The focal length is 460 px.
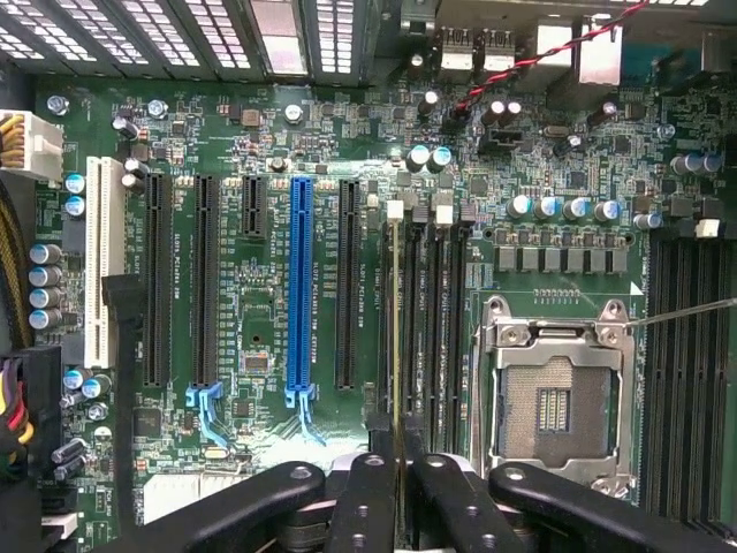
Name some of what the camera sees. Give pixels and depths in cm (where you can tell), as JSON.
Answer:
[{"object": "ram", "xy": [397, 333]}, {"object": "empty CPU socket", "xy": [552, 398], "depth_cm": 20.7}, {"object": "motherboard", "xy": [265, 150], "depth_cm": 19.9}]

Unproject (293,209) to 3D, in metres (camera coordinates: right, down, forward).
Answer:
(-0.031, -0.031, 0.190)

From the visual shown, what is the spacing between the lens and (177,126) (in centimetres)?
19.7

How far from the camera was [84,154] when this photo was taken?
19.5cm

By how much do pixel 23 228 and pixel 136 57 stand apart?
85 millimetres

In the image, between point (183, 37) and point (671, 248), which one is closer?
point (183, 37)

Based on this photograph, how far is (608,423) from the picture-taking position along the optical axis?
209 mm

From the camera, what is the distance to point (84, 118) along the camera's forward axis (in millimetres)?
195

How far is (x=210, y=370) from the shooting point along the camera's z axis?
194 mm

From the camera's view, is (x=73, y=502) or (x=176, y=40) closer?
(x=176, y=40)

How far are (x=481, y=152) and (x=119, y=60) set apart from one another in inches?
6.14

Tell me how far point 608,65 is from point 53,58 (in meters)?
0.221

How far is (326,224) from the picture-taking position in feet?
0.662

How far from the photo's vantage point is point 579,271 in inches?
7.99

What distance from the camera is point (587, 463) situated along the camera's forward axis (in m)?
0.206

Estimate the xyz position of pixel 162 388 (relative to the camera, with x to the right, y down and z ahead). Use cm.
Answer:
(-9.1, 4.7, 20.0)

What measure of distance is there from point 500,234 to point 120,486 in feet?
0.660
